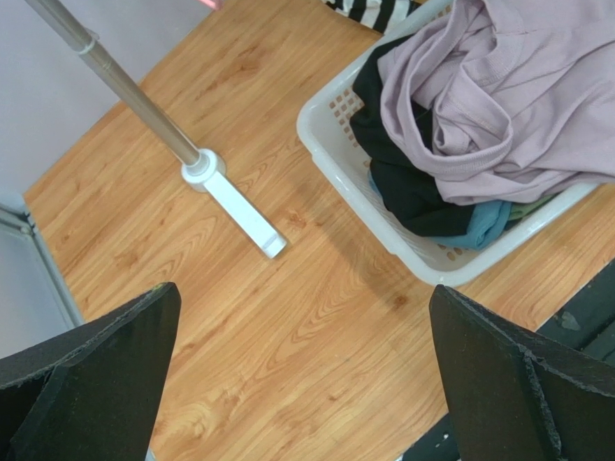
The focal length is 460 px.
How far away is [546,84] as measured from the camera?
1.283 ft

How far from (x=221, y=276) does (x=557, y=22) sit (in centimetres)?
45.7

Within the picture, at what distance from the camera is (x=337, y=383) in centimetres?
49.9

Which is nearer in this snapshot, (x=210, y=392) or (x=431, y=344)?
(x=431, y=344)

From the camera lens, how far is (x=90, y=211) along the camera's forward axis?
72.1cm

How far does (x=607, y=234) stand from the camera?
18.08 inches

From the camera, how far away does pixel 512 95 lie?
400 mm

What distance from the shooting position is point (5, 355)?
561mm

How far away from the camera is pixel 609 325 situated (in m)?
0.430

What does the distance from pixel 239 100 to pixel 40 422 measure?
665 mm

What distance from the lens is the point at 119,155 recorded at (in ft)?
2.428

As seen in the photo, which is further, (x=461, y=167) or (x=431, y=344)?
(x=431, y=344)

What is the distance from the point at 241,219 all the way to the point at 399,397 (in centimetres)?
28.9

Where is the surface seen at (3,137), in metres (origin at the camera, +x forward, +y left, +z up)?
(0.712, 0.481, 0.147)

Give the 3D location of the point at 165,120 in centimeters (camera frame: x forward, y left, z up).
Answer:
(55.0, 17.2, 13.3)

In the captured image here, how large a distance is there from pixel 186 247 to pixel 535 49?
473 millimetres

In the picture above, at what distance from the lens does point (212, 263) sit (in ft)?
1.995

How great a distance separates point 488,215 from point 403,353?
0.175 metres

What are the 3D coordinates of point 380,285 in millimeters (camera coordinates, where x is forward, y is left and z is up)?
(521, -84, -63)

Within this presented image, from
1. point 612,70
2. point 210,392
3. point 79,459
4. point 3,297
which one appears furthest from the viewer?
point 3,297

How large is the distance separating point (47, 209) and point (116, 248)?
184 mm

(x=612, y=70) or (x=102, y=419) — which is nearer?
(x=102, y=419)

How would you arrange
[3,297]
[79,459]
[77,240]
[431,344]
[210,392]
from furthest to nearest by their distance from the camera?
[77,240], [3,297], [210,392], [431,344], [79,459]
